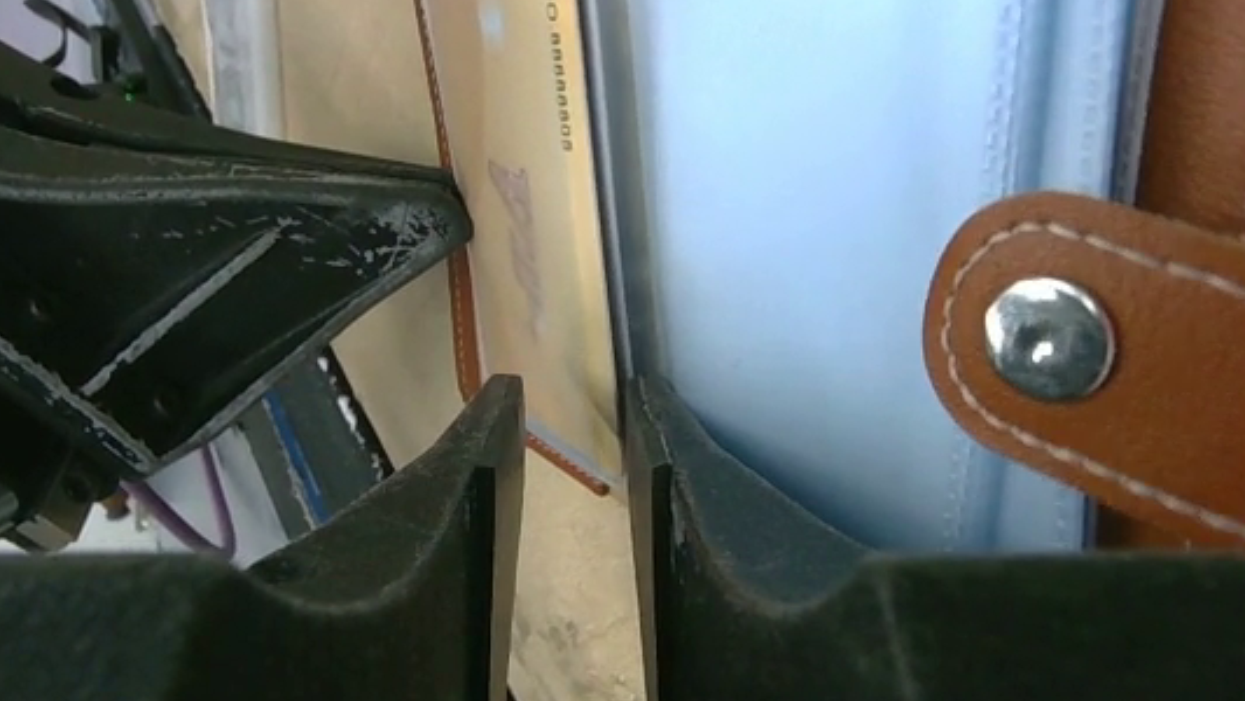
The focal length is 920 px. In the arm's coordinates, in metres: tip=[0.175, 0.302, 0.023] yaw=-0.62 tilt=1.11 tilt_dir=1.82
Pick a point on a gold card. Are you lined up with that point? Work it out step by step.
Gold card: at (501, 5)
Spot straight below the gripper: (596, 384)
Error right in the picture ~ -0.017 m
Error up in the picture ~ 0.060 m
Picture right, in the arm's axes = (cos(yaw), sin(yaw)) = (cos(-0.62), sin(-0.62)) = (0.814, -0.581)
Picture up, in the arm's axes = (-sin(yaw), cos(yaw)) = (0.581, 0.814)
Move = error right * picture right + error up * picture up = -0.017 * (0.814, -0.581) + 0.060 * (0.581, 0.814) = (0.021, 0.059) m
Target = tip + move = (0.175, 0.302) + (0.021, 0.059) = (0.196, 0.361) m
Length of the move = sqrt(0.021**2 + 0.059**2) = 0.063 m
Lined up (within 0.02 m)? 0.063 >= 0.02, so no
